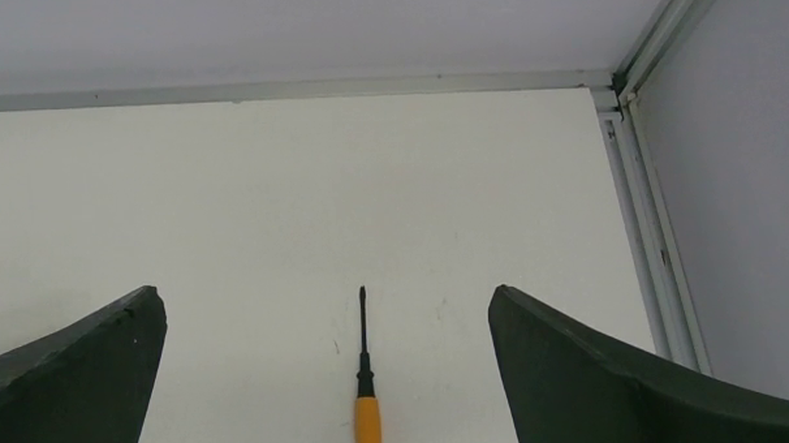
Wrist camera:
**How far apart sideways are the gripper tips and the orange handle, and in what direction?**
right by 3.1 centimeters

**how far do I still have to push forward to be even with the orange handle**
around 9.9 centimeters

